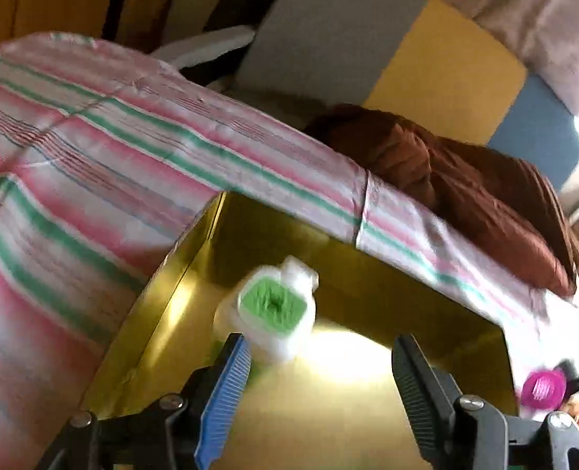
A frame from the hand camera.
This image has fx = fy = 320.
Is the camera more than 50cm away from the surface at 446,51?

yes

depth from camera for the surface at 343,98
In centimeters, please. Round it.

84

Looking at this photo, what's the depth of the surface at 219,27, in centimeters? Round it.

85

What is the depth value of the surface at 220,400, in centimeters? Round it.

8

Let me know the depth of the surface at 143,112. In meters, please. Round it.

0.33

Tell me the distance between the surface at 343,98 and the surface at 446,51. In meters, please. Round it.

0.33

